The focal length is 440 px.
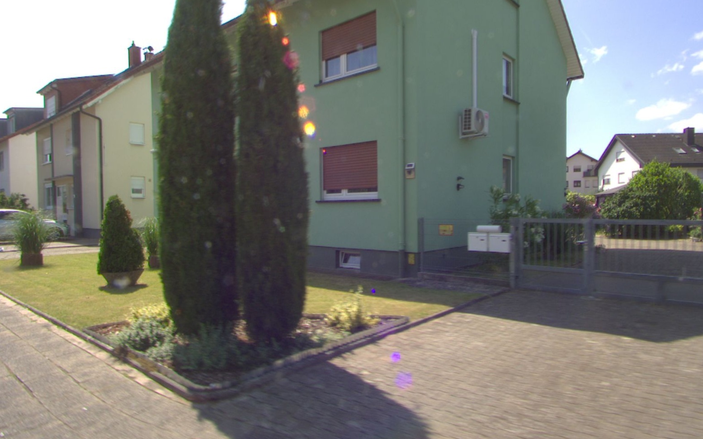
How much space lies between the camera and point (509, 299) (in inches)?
276

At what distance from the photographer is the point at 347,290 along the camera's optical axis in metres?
7.93

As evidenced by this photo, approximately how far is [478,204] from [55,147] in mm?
25052

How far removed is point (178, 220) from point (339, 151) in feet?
22.0

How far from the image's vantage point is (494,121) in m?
11.7

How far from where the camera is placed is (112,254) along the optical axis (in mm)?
8373

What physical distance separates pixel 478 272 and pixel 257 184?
7.04m

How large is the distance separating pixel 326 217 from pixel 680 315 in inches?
275

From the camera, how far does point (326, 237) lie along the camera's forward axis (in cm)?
1073

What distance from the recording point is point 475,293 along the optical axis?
740 centimetres

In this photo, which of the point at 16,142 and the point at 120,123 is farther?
the point at 16,142

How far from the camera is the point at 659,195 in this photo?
20.5m

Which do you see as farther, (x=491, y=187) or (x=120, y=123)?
(x=120, y=123)

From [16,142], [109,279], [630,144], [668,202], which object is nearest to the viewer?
[109,279]

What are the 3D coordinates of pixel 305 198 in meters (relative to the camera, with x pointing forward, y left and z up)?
(4.31, 0.45, 0.19)

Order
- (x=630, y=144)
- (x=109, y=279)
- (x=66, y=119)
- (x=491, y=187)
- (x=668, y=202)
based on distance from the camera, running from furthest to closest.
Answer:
(x=630, y=144)
(x=66, y=119)
(x=668, y=202)
(x=491, y=187)
(x=109, y=279)

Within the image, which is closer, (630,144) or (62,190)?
(62,190)

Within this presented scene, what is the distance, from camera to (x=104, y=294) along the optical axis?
7.48m

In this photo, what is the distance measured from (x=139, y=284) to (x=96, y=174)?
16034 millimetres

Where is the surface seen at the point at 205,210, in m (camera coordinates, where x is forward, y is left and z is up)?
(4.17, 1.38, 0.08)

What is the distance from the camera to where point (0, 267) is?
11005 mm

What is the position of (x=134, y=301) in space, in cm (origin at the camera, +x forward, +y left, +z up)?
(689, 340, -124)

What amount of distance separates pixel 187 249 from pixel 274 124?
1394mm
